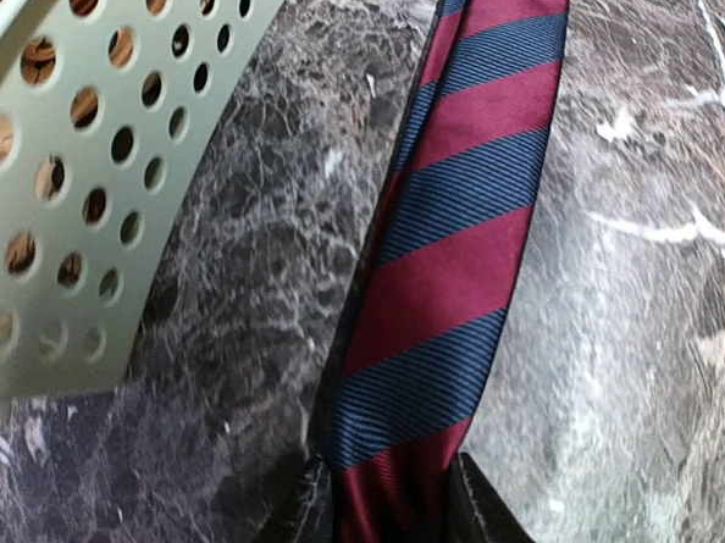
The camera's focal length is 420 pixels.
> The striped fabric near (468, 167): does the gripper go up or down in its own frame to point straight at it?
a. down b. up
b. up
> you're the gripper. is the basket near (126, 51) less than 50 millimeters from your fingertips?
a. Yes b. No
b. No
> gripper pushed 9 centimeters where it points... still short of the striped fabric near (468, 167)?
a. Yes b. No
b. No
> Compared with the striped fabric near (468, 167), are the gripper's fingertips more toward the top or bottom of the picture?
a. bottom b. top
a. bottom
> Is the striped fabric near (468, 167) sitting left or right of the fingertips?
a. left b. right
b. right
